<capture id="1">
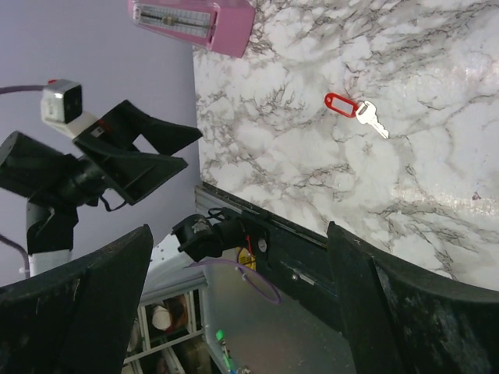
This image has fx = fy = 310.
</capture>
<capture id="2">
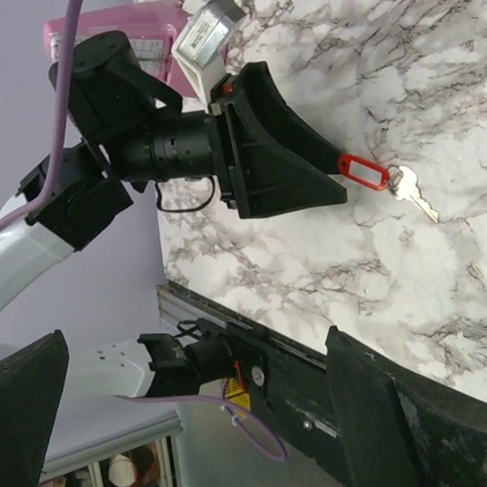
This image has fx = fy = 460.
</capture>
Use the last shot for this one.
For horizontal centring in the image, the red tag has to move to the left.
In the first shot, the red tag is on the right.
